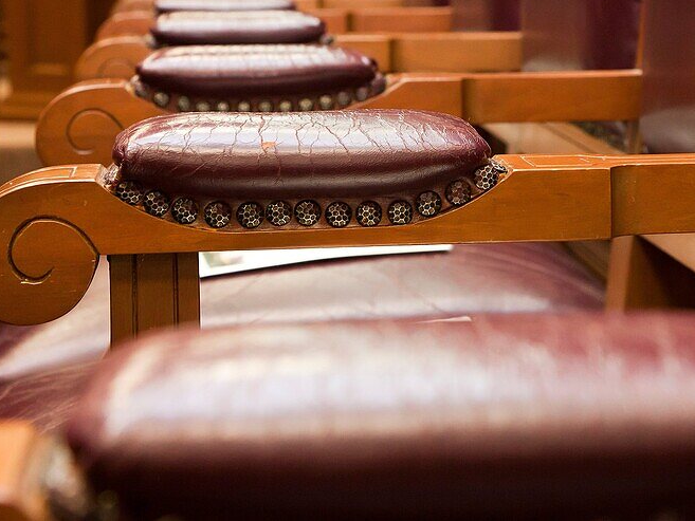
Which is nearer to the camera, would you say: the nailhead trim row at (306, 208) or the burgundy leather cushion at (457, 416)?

The nearer one is the burgundy leather cushion.

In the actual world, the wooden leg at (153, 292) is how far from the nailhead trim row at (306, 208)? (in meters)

Around 0.110 meters.

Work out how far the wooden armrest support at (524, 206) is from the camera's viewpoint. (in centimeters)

Around 105.7 centimeters.

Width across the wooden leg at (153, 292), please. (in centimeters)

5.5 centimeters

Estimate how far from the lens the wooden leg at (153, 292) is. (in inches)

The depth is 40.4 inches.

